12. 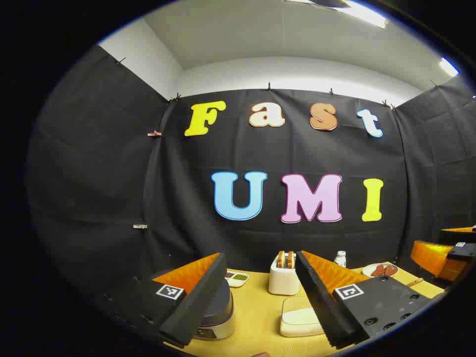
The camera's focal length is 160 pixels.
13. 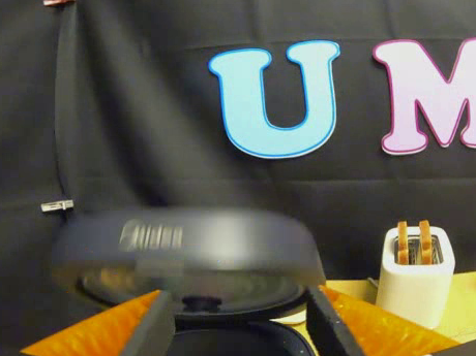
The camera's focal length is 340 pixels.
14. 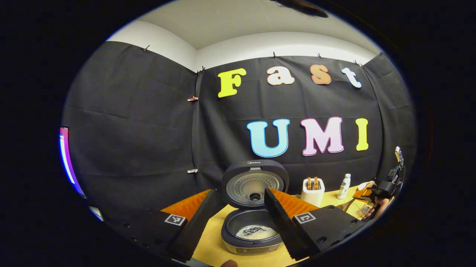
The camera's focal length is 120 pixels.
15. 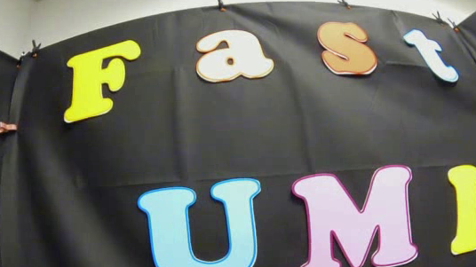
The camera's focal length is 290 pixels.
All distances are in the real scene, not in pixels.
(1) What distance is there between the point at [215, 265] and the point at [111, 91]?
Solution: approximately 70.4 centimetres
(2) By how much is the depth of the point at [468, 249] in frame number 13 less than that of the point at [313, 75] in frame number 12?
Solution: 27.9 centimetres
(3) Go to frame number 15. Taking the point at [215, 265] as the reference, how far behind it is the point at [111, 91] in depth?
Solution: approximately 23.1 centimetres
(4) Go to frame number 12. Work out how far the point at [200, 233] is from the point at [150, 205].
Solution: approximately 44.1 centimetres
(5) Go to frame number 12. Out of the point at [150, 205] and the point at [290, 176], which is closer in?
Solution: the point at [290, 176]
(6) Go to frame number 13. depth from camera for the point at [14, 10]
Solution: approximately 70.6 centimetres
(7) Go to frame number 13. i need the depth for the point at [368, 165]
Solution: approximately 75.0 centimetres
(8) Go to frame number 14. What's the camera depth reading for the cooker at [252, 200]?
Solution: approximately 40.4 centimetres
